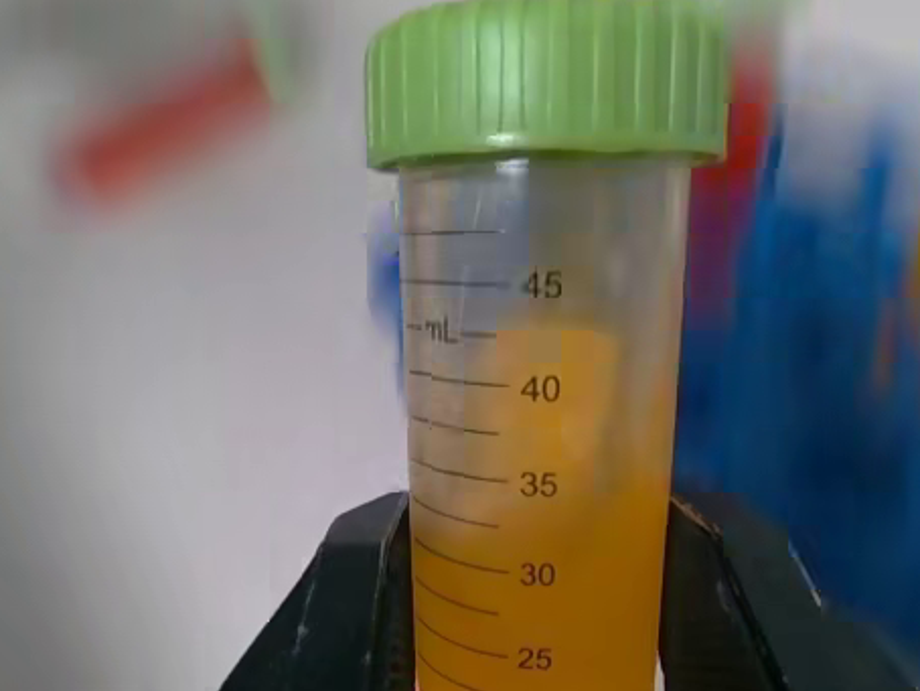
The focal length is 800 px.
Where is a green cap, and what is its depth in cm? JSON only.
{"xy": [560, 69], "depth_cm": 6.6}
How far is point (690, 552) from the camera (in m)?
0.082
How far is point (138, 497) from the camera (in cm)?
26.0
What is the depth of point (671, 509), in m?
0.087
